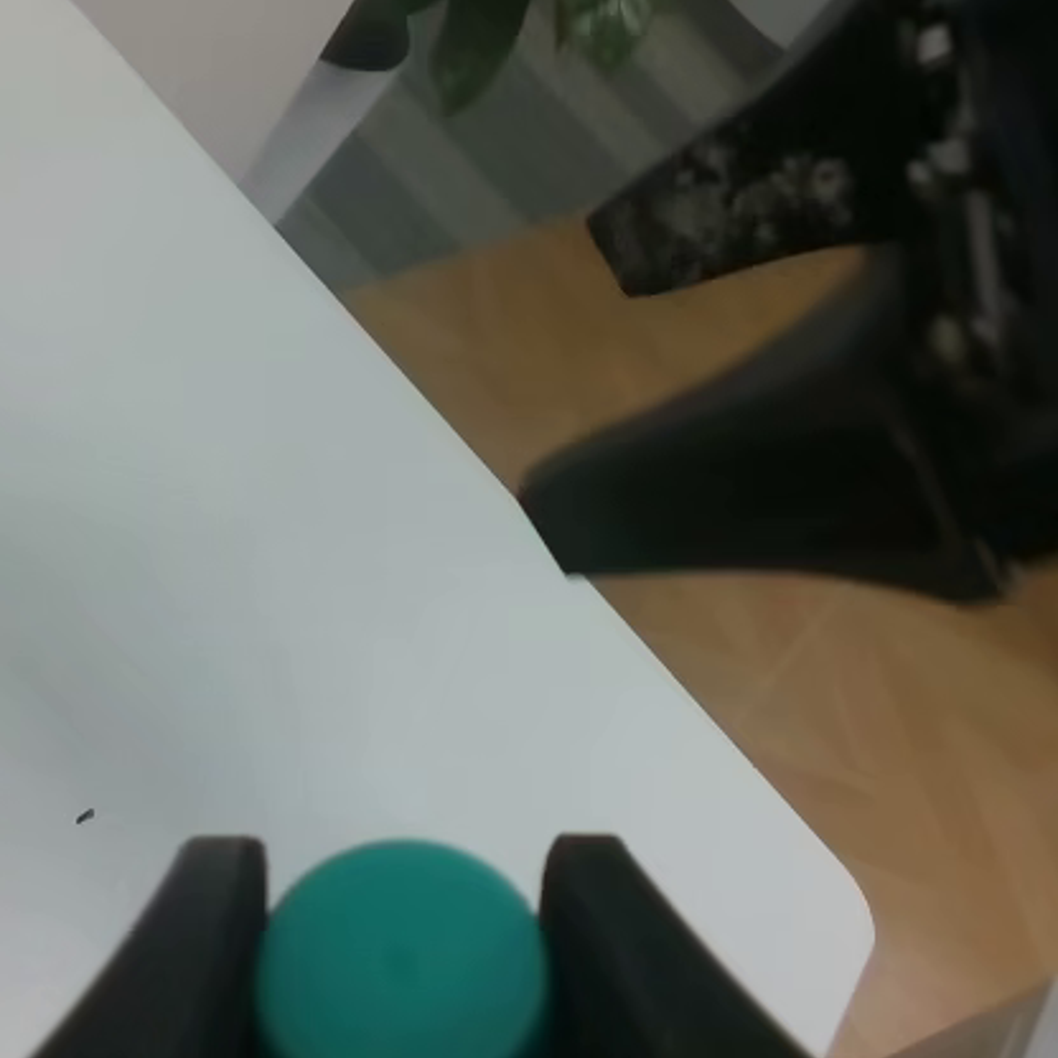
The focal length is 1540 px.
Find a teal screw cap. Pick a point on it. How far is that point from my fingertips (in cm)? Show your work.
Where the fingertips would meet: at (401, 949), depth ≈ 12.4 cm
Teal screw cap: at (405, 965), depth ≈ 10.5 cm
Ahead = object depth − fingertip depth = 10.5 − 12.4 = -1.9 cm
Right of the fingertips ≈ 0.0 cm
Down from the fingertips ≈ -0.4 cm
Total distance = √(ahead² + right² + down²) = √((-1.9)² + 0.0² + (-0.4)²) = 1.9 cm
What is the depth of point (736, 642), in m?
2.372
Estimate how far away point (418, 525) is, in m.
0.603
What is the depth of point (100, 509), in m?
0.519
